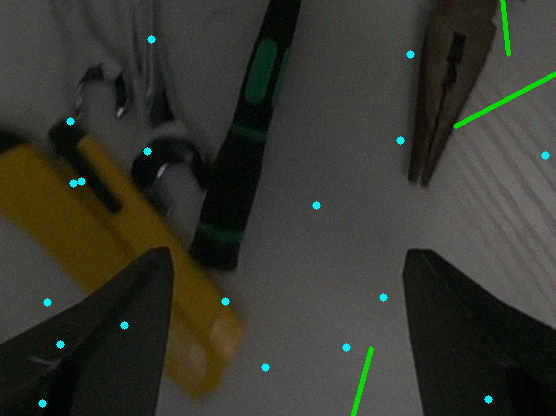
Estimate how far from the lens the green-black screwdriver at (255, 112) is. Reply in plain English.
Somewhere near 8.5 inches.
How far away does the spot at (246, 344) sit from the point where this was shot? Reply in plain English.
Roughly 9.6 inches.
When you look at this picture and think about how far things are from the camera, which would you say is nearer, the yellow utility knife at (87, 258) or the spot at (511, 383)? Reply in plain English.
The spot at (511, 383) is nearer.
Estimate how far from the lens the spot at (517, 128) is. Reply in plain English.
Maybe 8.3 inches.
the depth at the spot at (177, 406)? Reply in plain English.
10.0 inches, roughly.
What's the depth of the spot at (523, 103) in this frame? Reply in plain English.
It's roughly 8.3 inches from the lens.
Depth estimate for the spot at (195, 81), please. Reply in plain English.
8.9 inches.
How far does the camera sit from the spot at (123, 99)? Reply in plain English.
Depth: 9.0 inches.
